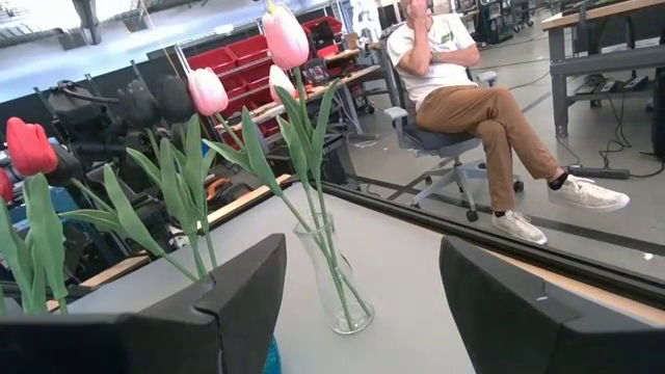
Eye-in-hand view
The 3D distance between the pink tulips @ (286, 37) and pixel (417, 196) comes to 209 cm.
Seen from the camera, the pink tulips @ (286, 37) lies at a depth of 26 cm.
For the red tulip @ (29, 145) versus pixel (417, 196), the deeper object is pixel (417, 196).
Between pixel (573, 112) and pixel (354, 91), the one lying at greater depth is pixel (354, 91).
